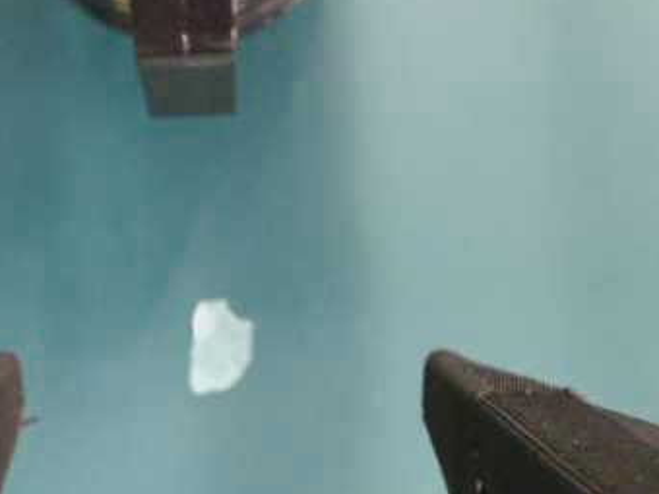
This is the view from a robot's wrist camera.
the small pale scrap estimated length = 1.8 centimeters.
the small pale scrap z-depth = 24.1 centimeters.
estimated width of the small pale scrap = 1.2 centimeters.
